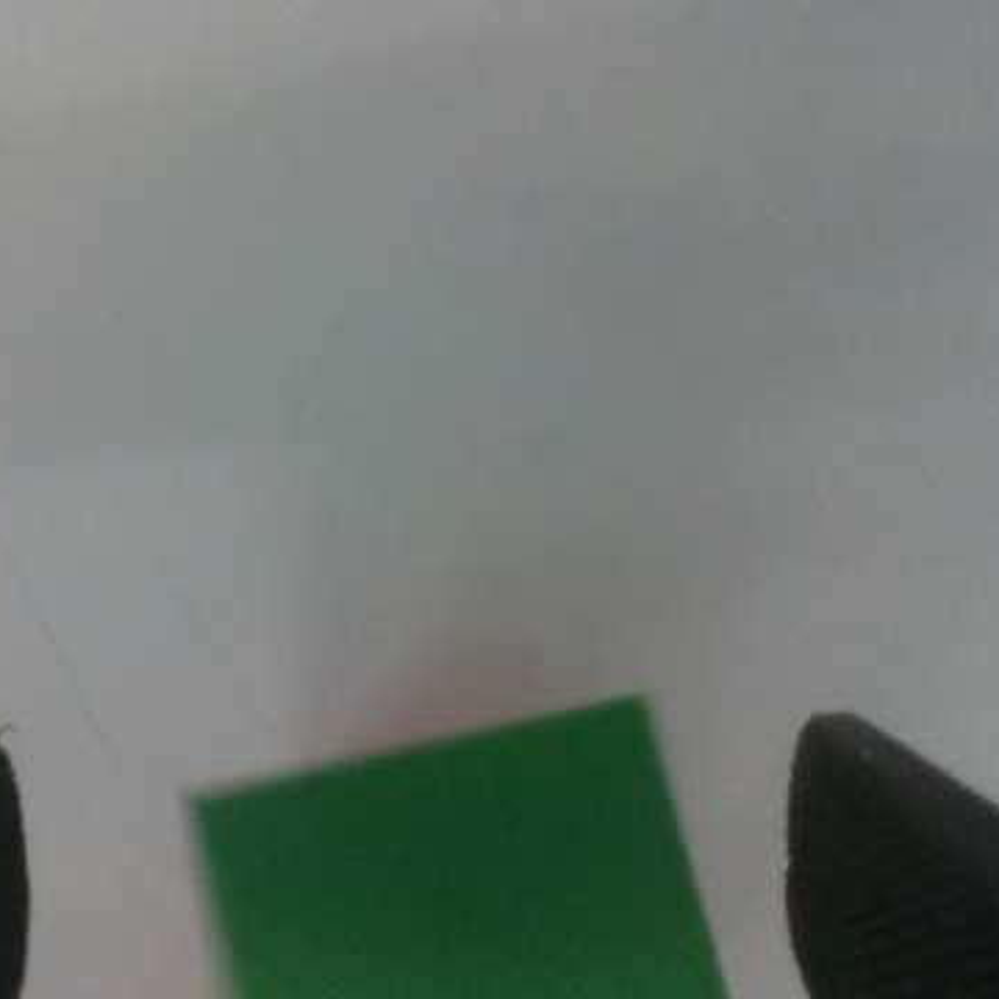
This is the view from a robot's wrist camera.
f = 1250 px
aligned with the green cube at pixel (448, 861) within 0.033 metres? Yes
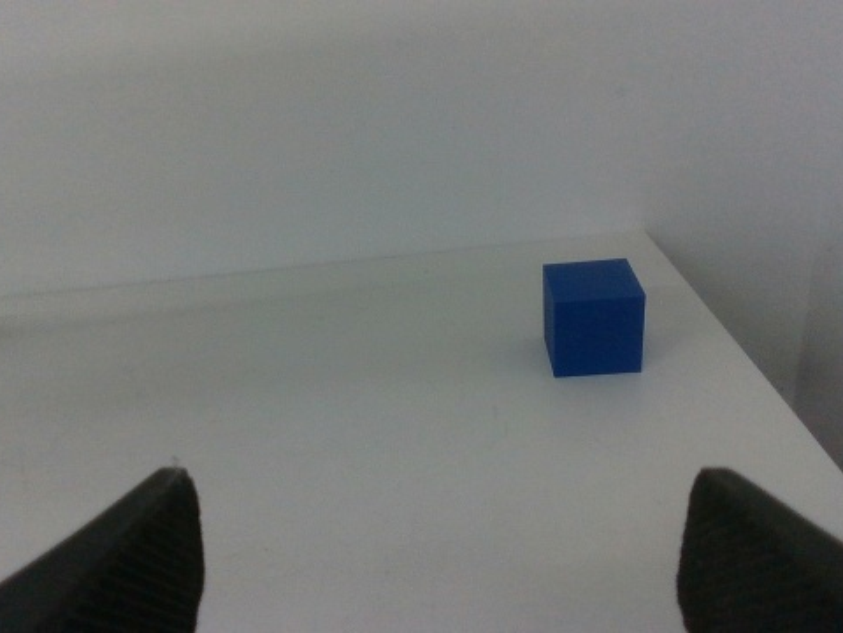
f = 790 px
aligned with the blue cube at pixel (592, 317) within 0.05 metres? No
